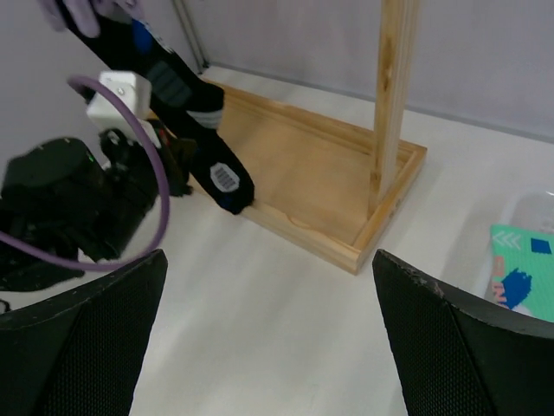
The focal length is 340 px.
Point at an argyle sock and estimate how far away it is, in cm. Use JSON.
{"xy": [187, 103], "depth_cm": 44.3}
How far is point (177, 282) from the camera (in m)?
0.542
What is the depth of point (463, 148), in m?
0.600
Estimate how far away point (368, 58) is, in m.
0.676
